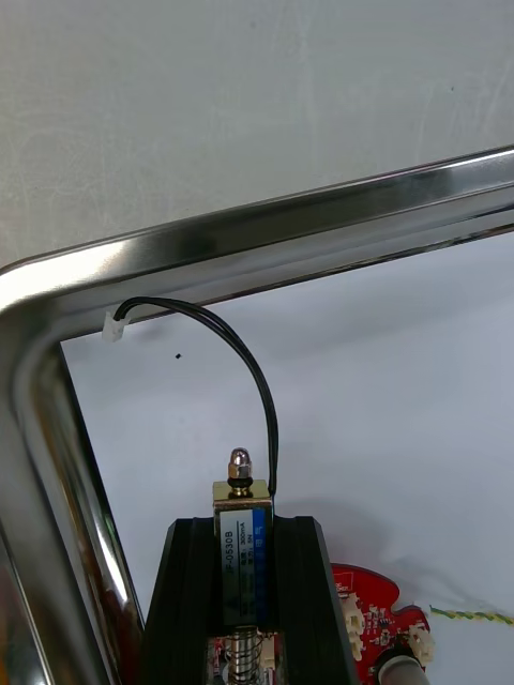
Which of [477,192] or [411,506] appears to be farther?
[411,506]

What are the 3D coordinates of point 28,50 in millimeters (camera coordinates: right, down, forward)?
(-69, -89, 131)

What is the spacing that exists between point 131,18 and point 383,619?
0.713 ft

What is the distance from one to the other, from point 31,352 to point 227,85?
107mm

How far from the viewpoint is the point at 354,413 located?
14.9 centimetres

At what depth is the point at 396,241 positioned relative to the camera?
5.40 inches

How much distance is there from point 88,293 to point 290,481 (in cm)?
9.3

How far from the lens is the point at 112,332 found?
137 mm

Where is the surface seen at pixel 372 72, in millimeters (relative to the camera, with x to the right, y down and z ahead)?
(43, -90, 144)

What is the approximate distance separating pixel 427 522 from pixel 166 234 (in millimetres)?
138

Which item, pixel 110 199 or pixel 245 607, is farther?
pixel 110 199

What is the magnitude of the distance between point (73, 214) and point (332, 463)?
0.401ft

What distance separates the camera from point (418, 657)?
14.5 cm

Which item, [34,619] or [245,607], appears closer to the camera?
[245,607]

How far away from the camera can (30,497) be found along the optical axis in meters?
0.12

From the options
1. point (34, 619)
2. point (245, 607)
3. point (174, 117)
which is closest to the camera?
point (245, 607)

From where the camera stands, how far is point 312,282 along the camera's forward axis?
144 mm

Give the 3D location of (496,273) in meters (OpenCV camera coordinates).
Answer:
(0.090, -0.021, 0.151)

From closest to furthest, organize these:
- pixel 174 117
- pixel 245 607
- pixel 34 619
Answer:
pixel 245 607 → pixel 34 619 → pixel 174 117

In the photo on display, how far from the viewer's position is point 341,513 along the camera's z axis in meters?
0.15

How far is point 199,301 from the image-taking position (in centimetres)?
13.9

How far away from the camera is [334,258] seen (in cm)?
13.6

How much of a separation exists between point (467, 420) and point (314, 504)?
6.4 centimetres
